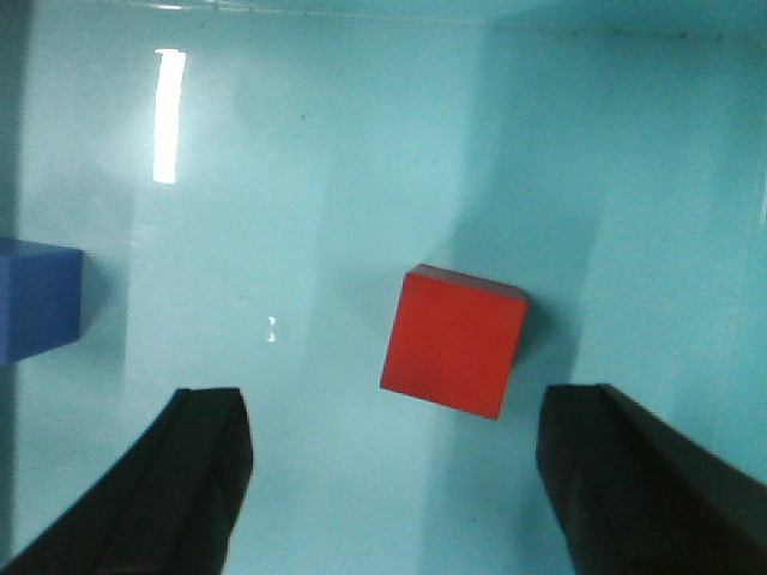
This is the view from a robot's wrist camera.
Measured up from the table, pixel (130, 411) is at 0.0 cm.
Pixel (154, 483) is 12.2 cm above the table.
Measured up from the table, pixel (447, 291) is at 3.6 cm.
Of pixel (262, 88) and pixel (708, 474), pixel (262, 88) is lower.
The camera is 20.2 cm above the table.
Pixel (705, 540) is 12.8 cm above the table.
